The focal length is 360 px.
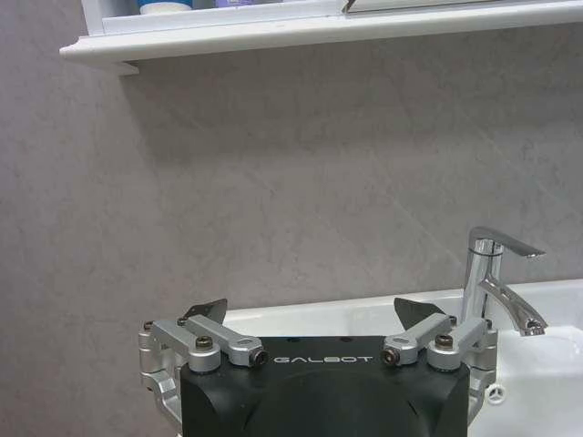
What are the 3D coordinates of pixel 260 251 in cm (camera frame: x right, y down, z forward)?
(-5.0, 4.5, 55.8)

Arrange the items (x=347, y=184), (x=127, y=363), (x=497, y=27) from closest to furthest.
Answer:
(x=497, y=27) < (x=347, y=184) < (x=127, y=363)

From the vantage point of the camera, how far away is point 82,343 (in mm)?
596

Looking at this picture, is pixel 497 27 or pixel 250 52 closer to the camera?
pixel 497 27

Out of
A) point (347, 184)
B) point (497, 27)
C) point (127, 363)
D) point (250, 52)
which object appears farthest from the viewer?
point (127, 363)

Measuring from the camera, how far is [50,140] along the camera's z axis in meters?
0.507

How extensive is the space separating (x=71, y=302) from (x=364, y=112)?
1.792 ft

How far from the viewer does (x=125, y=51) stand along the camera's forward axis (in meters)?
0.369

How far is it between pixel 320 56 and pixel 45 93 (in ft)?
1.254

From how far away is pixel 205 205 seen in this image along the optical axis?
1.760 feet

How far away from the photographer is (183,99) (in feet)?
1.624

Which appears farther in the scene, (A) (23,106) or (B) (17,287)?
(B) (17,287)

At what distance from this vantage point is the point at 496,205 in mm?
548

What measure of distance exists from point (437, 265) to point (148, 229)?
457 millimetres

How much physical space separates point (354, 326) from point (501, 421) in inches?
9.12

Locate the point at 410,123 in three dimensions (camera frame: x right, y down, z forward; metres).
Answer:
(0.168, -0.142, 0.511)

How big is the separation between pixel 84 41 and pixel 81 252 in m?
0.319

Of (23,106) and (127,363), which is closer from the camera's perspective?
(23,106)

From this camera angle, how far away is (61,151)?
1.678 feet

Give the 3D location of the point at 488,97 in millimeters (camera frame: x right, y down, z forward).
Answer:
(278, -177, 505)

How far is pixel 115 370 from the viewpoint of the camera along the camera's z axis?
0.612m

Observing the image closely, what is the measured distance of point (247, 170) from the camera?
524mm

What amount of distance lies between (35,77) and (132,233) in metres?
0.247
